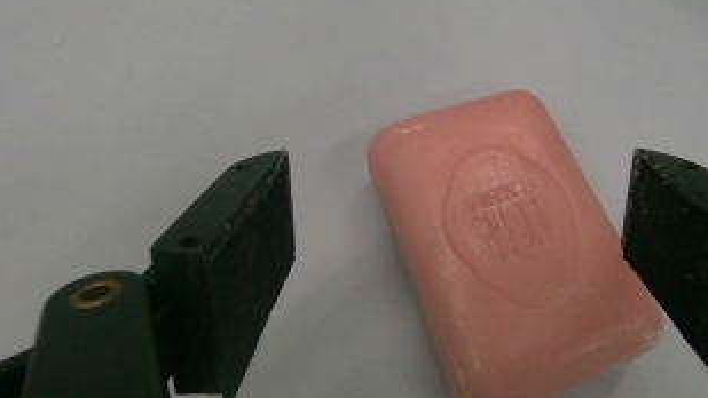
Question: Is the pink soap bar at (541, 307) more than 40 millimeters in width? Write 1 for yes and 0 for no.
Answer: 1

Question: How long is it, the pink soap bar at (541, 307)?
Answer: 74 millimeters

